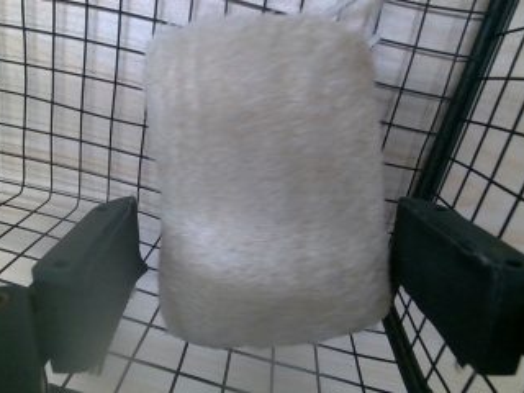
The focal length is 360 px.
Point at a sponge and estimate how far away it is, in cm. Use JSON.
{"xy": [264, 118], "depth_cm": 7.2}
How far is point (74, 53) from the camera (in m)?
0.138
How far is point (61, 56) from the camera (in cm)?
13.9
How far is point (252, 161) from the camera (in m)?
0.074
